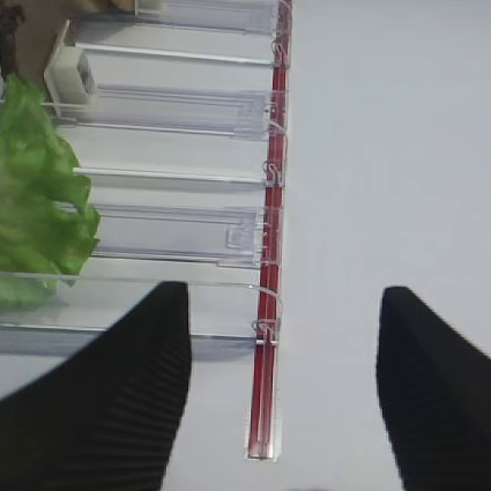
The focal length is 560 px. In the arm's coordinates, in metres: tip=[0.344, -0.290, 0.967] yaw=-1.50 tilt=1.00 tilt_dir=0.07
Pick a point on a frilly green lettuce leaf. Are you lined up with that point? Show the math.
Frilly green lettuce leaf: pixel (29, 208)
Spot straight below the gripper: (283, 466)
Error right in the image ≈ -0.120 m
Error up in the image ≈ 0.100 m
Image right, in the arm's axes = (cos(yaw), sin(yaw)) = (cos(-1.50), sin(-1.50)) = (0.071, -0.997)
Image up, in the arm's axes = (-sin(yaw), cos(yaw)) = (0.997, 0.071)
Move = error right × image right + error up × image up = -0.120 × (0.071, -0.997) + 0.100 × (0.997, 0.071) = (0.091, 0.127) m
New position = tip + move = (0.344, -0.290) + (0.091, 0.127) = (0.435, -0.163) m
Length of the move = √(0.091² + 0.127²) = 0.156 m
Lined up (within 0.02 m)? 0.156 ≥ 0.02, so no
